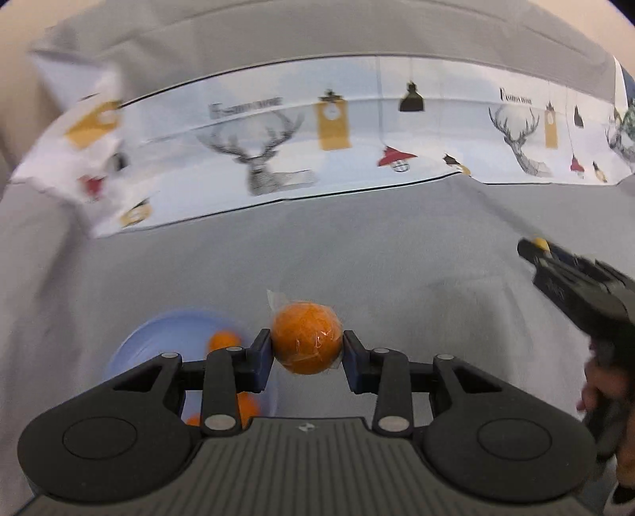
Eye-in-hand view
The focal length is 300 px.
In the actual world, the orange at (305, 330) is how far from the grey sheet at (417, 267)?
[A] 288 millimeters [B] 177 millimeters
[A] 288 millimeters

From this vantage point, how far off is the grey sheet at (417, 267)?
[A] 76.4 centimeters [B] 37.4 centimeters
[B] 37.4 centimeters

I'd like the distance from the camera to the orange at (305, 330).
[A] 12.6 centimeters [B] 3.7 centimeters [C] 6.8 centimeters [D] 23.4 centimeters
[A] 12.6 centimeters

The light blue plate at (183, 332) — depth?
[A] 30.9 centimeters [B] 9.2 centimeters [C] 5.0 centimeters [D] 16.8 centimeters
[A] 30.9 centimeters

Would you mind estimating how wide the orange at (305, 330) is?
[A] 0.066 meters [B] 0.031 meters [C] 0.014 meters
[B] 0.031 meters

